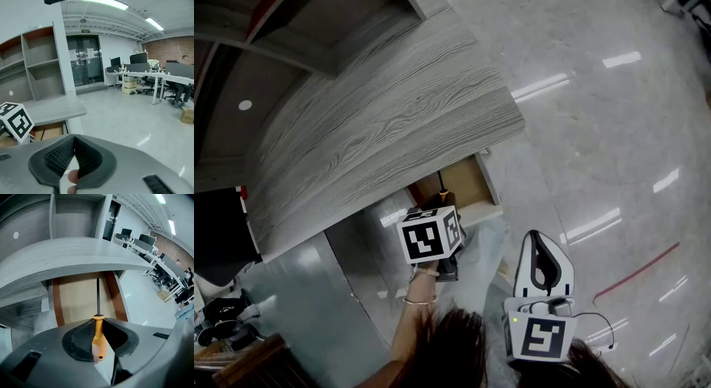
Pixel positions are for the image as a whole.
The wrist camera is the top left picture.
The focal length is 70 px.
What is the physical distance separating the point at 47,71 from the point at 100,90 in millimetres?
2815

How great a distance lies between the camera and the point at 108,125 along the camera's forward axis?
1182mm

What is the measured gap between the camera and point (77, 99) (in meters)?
0.398

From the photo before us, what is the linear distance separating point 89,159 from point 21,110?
0.166 meters

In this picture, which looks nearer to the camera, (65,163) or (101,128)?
(65,163)

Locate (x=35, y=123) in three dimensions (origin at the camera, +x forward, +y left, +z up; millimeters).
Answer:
(187, 216, -98)

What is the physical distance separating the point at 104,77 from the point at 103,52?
1.188m

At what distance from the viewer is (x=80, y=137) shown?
0.090 m

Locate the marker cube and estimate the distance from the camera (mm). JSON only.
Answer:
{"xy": [13, 117], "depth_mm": 76}

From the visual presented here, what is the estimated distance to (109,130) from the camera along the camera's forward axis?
107.9 cm

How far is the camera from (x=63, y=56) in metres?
0.521

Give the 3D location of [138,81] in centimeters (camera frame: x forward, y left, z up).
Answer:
(427.3, -253.0, 92.7)

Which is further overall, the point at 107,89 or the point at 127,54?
the point at 127,54

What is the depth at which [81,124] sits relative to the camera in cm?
123.6

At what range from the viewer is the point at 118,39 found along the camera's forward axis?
330.2 cm

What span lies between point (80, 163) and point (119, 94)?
8.829 feet

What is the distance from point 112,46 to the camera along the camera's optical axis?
10.758 ft

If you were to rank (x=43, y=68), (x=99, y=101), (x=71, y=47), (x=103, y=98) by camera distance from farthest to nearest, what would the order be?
(x=71, y=47) → (x=103, y=98) → (x=99, y=101) → (x=43, y=68)
